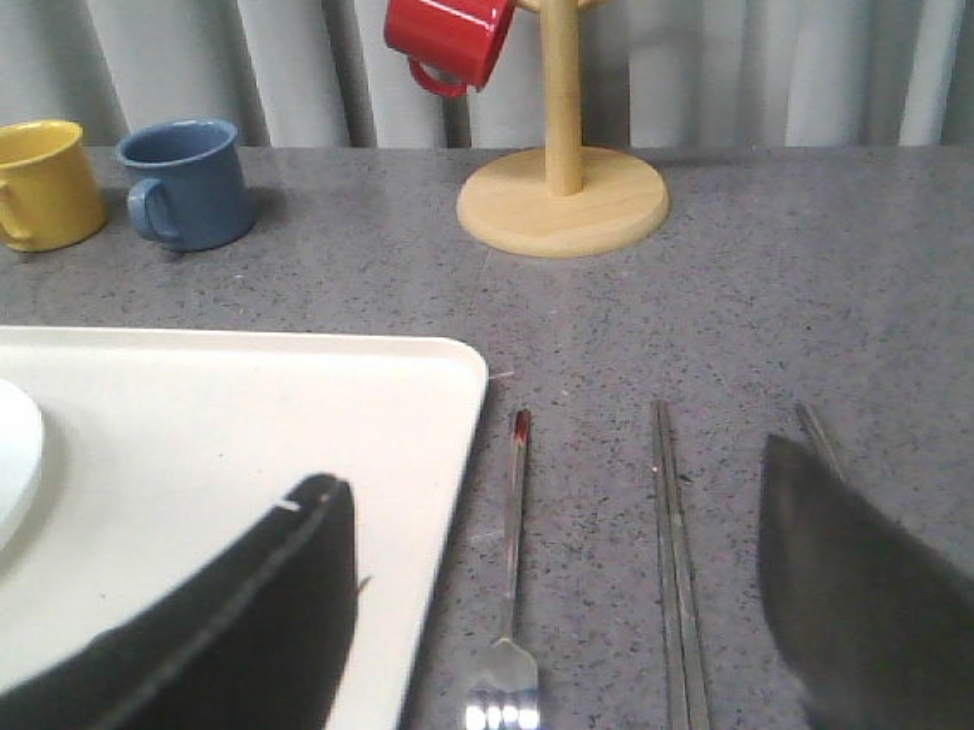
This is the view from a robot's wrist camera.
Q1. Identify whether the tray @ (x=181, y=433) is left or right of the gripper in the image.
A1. Left

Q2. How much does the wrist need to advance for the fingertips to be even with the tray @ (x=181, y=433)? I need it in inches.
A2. 10.6 inches

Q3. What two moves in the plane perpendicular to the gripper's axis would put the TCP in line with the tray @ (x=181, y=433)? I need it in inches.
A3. 7.2 inches to the left, then 5.4 inches down

